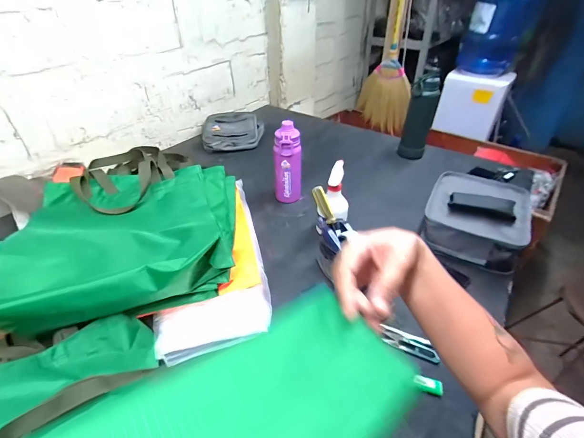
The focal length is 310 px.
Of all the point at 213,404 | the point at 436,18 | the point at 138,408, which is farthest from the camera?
the point at 436,18

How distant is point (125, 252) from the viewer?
23.79 inches

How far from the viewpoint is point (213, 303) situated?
2.001 ft

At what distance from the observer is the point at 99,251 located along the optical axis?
1.974 feet

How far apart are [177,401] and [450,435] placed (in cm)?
42.3

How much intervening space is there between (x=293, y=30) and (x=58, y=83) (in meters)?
0.987

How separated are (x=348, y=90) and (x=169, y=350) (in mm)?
2212

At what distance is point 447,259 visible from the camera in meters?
0.719

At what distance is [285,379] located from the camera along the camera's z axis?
0.544 metres

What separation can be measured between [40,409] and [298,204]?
70.2 cm

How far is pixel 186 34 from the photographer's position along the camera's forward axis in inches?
45.31

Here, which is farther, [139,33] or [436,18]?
[436,18]

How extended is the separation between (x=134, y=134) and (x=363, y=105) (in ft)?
4.657

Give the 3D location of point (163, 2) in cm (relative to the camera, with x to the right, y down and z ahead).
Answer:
(-43.8, -73.5, 104.7)

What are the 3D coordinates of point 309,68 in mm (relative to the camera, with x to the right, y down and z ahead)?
(99, -835, 1712)

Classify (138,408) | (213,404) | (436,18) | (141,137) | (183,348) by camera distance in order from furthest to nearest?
(436,18), (141,137), (183,348), (213,404), (138,408)

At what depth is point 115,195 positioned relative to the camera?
0.770 m

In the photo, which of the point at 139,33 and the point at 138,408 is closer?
the point at 138,408

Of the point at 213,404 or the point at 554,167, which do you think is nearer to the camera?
the point at 213,404

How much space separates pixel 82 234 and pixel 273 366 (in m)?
0.466

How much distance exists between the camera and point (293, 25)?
1.418 metres

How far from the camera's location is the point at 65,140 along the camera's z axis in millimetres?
975

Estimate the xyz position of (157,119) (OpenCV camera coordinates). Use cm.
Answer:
(-52.1, -38.6, 119.3)
